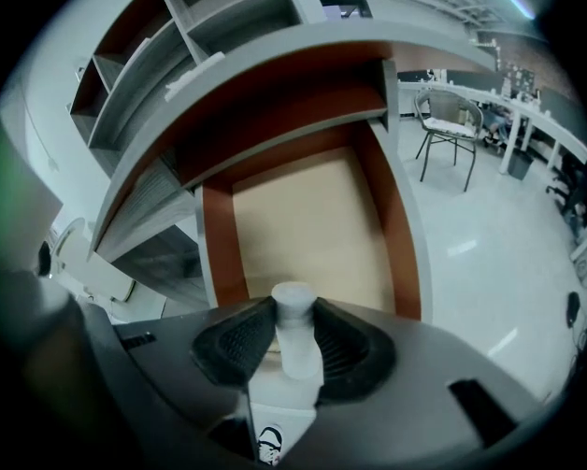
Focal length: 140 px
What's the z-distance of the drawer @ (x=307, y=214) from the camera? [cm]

About 16.0cm.

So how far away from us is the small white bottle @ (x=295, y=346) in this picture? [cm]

About 10.0cm.

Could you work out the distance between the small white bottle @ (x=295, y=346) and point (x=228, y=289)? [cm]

About 8.5cm.

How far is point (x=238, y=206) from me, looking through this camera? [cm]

About 17.6cm.

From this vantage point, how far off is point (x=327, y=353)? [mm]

About 77mm.

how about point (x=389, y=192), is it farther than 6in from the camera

No.

